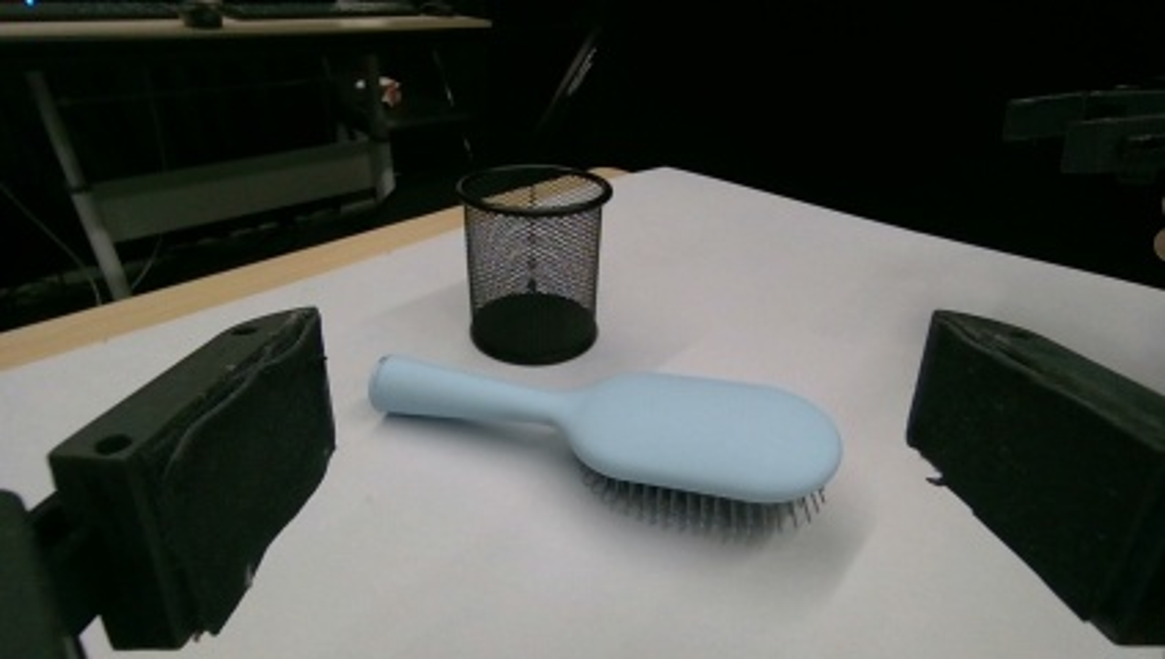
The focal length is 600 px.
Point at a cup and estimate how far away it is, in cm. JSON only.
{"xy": [550, 256], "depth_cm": 32.9}
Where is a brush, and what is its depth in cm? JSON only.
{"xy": [710, 454], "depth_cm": 24.7}
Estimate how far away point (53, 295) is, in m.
1.636
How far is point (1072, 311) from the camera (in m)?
0.452
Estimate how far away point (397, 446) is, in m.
0.298
